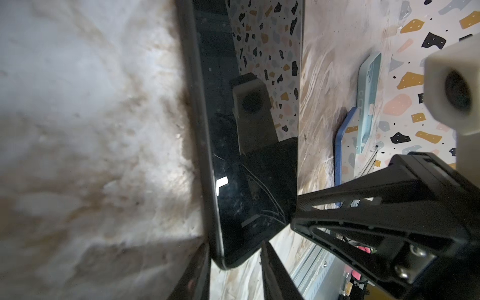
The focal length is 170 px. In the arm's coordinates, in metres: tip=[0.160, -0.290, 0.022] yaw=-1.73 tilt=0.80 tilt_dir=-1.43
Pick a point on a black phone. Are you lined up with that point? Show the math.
Black phone: at (247, 163)
Spot straight below the gripper: (231, 252)
Gap right in the image ≈ 0.012 m
Gap up in the image ≈ 0.047 m
Image right, in the arm's axes = (cos(yaw), sin(yaw)) = (cos(-1.73), sin(-1.73)) = (-0.159, -0.987)
Image up, in the arm's axes = (-sin(yaw), cos(yaw)) = (0.987, -0.159)
Move = gap right × image right + gap up × image up = 0.012 × (-0.159, -0.987) + 0.047 × (0.987, -0.159) = (0.044, -0.019) m
New position = tip + move = (0.160, -0.290) + (0.044, -0.019) = (0.204, -0.309) m
Distance to move = √(0.044² + (-0.019)²) = 0.048 m
Lined up (within 0.02 m)? 0.048 ≥ 0.02, so no
